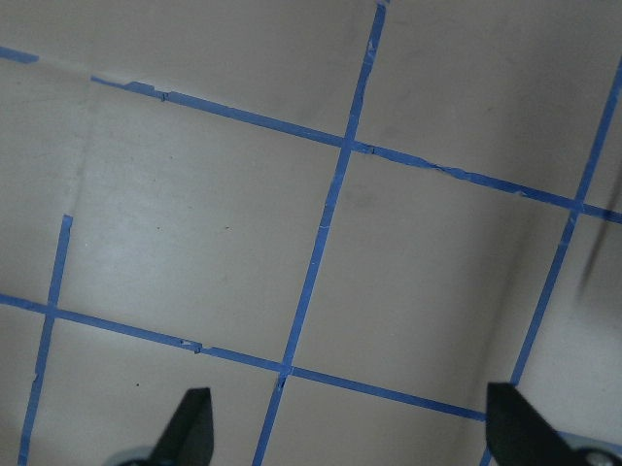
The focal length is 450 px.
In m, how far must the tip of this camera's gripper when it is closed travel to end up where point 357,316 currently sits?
0.305

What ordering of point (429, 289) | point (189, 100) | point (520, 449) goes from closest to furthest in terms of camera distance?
point (520, 449), point (189, 100), point (429, 289)

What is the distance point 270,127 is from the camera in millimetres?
431

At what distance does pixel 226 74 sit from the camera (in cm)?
42.3

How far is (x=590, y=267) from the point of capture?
18.00 inches

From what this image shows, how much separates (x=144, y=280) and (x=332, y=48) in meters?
0.291

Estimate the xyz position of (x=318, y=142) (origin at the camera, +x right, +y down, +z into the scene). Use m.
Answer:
(0.005, -0.087, 0.434)

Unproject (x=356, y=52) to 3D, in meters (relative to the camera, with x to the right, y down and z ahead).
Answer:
(0.040, -0.168, 0.422)

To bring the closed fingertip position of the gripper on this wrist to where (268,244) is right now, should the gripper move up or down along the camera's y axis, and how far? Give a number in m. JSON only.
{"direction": "up", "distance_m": 0.047}

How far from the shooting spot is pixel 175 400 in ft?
1.556

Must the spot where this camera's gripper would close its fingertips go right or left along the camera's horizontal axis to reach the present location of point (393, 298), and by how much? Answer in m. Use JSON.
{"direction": "right", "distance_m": 0.070}

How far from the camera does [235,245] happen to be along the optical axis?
44.9 centimetres

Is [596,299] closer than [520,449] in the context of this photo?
No

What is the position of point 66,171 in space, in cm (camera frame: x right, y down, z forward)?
(-23.8, -6.0, 43.5)

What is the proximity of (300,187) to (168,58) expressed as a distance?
171mm

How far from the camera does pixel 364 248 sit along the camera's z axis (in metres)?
0.451

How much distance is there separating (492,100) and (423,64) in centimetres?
7.5

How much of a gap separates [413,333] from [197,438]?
367mm

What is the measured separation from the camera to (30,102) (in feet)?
1.393

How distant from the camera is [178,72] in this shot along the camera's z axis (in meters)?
0.422

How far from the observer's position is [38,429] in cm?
47.8

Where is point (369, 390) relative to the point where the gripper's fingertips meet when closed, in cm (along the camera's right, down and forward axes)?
(4.8, 10.8, 31.5)

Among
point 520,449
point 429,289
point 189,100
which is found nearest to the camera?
point 520,449

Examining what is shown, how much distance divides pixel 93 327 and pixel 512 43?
495 mm

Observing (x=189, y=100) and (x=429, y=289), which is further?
(x=429, y=289)

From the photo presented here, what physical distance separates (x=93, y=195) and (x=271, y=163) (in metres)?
0.176

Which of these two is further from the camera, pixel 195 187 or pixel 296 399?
pixel 296 399
